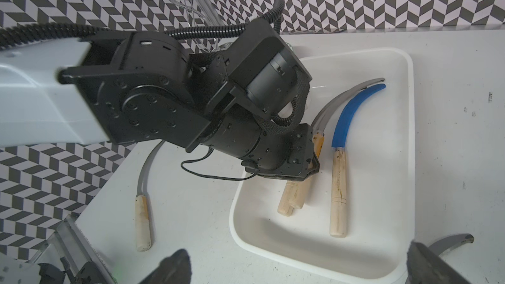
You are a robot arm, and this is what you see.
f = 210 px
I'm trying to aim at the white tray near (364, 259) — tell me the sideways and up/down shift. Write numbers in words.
one hundred six millimetres to the right and one hundred eighty-one millimetres down
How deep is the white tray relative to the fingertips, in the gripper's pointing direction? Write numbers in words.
one hundred twenty-four millimetres
